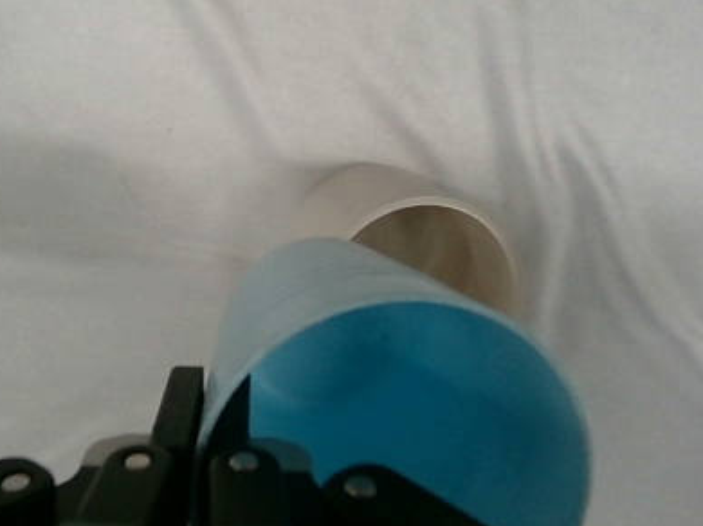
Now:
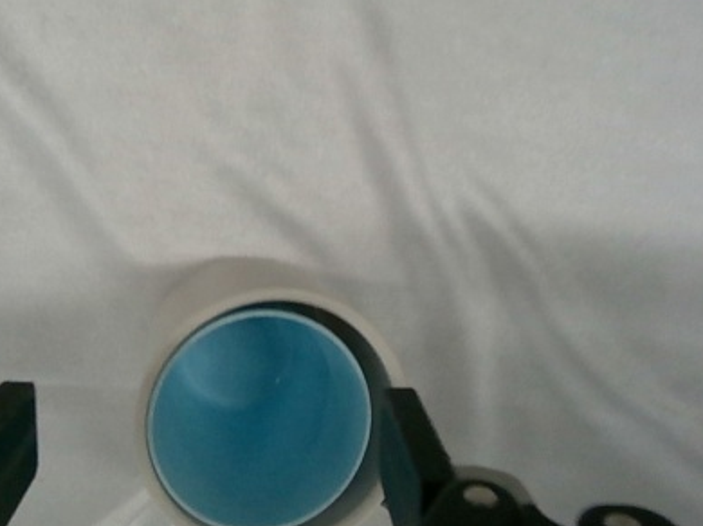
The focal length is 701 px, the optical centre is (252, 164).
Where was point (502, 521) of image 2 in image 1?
on the gripper
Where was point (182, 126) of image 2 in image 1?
[339, 46]
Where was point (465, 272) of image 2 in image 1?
[552, 199]
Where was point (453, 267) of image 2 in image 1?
[542, 194]
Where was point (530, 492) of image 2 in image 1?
[569, 382]
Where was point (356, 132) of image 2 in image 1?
[483, 69]
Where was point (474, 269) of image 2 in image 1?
[560, 197]
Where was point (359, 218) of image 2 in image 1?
[473, 143]
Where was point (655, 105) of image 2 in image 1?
out of view
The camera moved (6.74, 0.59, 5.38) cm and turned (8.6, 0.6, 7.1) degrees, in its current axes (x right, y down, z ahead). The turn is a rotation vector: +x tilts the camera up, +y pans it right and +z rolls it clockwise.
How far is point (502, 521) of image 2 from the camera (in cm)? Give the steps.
Same point in image 1: it moves with the camera, so can't triangulate
Depth by eye ≈ 10.3 cm
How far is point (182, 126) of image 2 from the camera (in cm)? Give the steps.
Same point in image 1: (339, 46)
Lens distortion: small
With the camera's turn undone = (339, 46) rotated by (-8.6, -0.6, -7.1) degrees = (322, 143)
Parallax in x = 322 - 182 = 140 px
Pixels from centre = 322 - 252 = 70 px
Depth = (focal length × move right - pixels from centre × move ahead) / parallax = (701 × 6.74 - 70 × 5.38) / 140 = (4724.74 - 376.6) / 140 = 4348.14 / 140 = 31.1 cm
